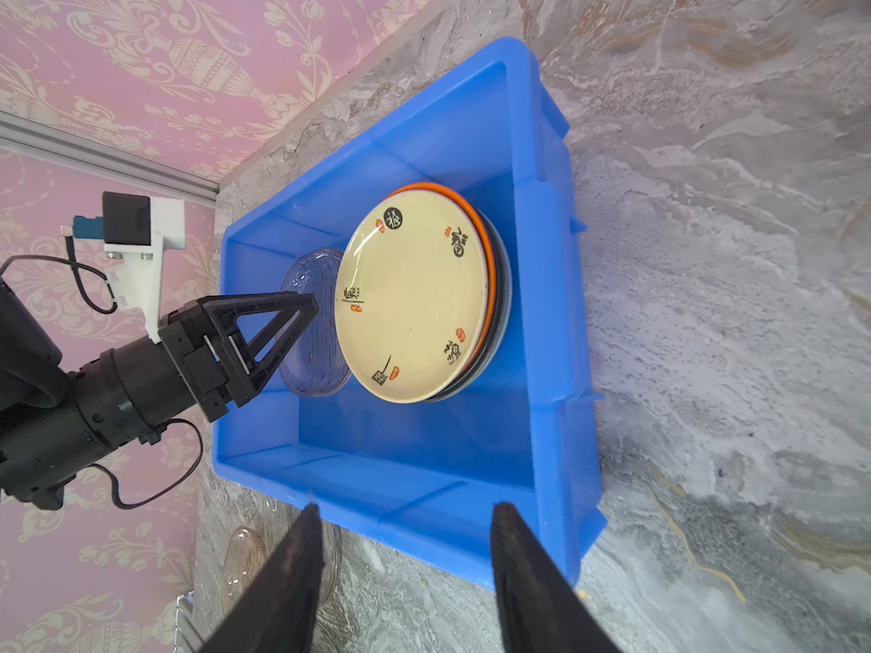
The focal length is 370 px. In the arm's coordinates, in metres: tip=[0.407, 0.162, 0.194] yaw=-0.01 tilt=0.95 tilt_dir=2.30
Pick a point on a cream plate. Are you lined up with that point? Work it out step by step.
Cream plate: at (411, 288)
Going straight down, the gripper lands at: (543, 474)
Error right in the picture ≈ -0.126 m
Error up in the picture ≈ 0.106 m
Picture right, in the arm's axes = (cos(yaw), sin(yaw)) = (cos(-0.01), sin(-0.01)) = (1.000, -0.010)
Picture up, in the arm's axes = (-sin(yaw), cos(yaw)) = (0.010, 1.000)
Move = error right × picture right + error up × picture up = -0.126 × (1.000, -0.010) + 0.106 × (0.010, 1.000) = (-0.125, 0.107) m
Target = tip + move = (0.407, 0.162) + (-0.125, 0.107) = (0.282, 0.269) m
Length of the move = √((-0.125)² + 0.107²) = 0.165 m
Lined up (within 0.02 m)? 0.165 ≥ 0.02, so no
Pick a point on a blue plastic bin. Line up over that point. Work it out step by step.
Blue plastic bin: at (407, 473)
Going straight down, the gripper lands at: (543, 474)
Error right in the picture ≈ -0.151 m
Error up in the picture ≈ -0.033 m
Picture right, in the arm's axes = (cos(yaw), sin(yaw)) = (cos(-0.01), sin(-0.01)) = (1.000, -0.010)
Picture up, in the arm's axes = (-sin(yaw), cos(yaw)) = (0.010, 1.000)
Move = error right × picture right + error up × picture up = -0.151 × (1.000, -0.010) + (-0.033) × (0.010, 1.000) = (-0.151, -0.031) m
Target = tip + move = (0.407, 0.162) + (-0.151, -0.031) = (0.256, 0.131) m
Length of the move = √((-0.151)² + (-0.031)²) = 0.154 m
Lined up to begin with (within 0.02 m)? 0.154 ≥ 0.02, so no
